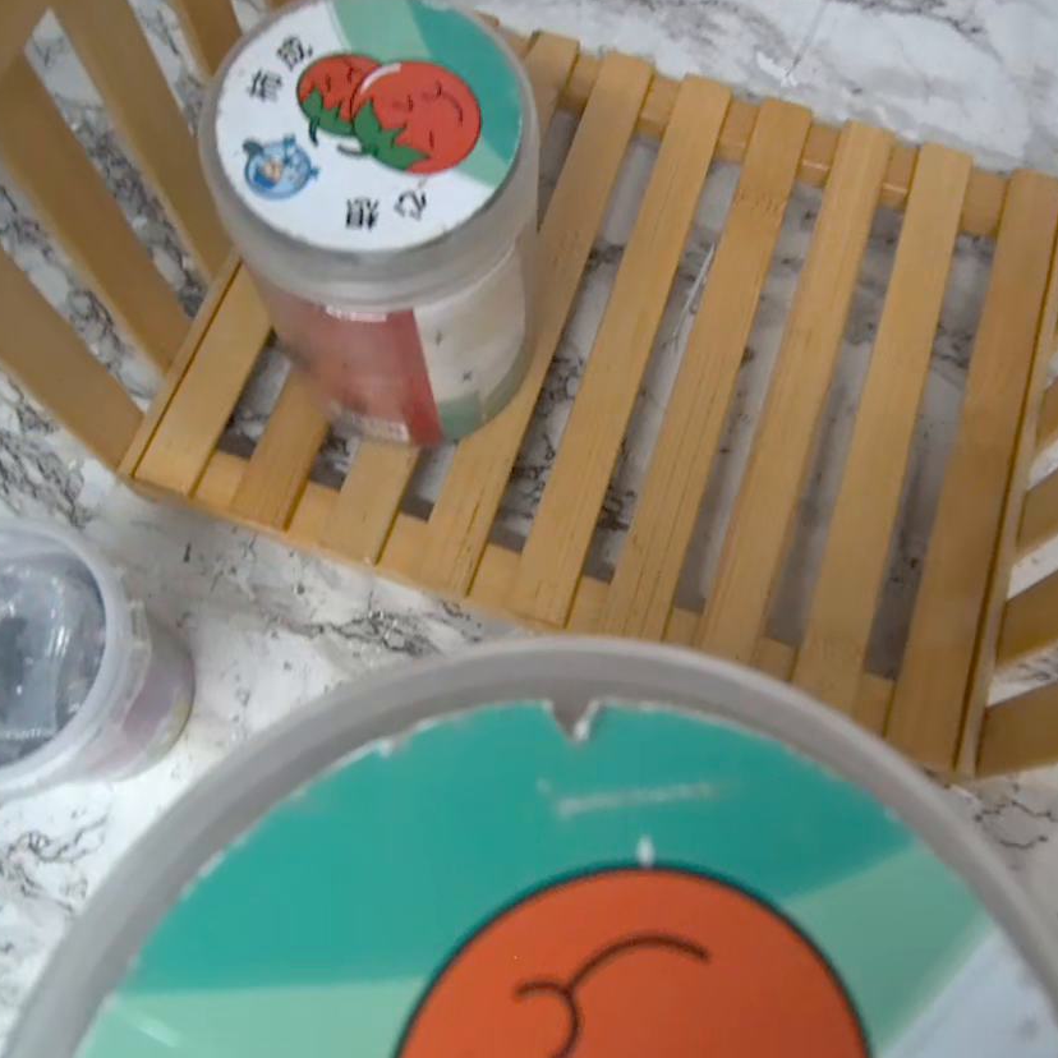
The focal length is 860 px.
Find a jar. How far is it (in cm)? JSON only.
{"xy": [369, 110], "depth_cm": 21.2}
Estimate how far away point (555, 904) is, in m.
0.060
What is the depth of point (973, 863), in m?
0.062
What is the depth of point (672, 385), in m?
0.292
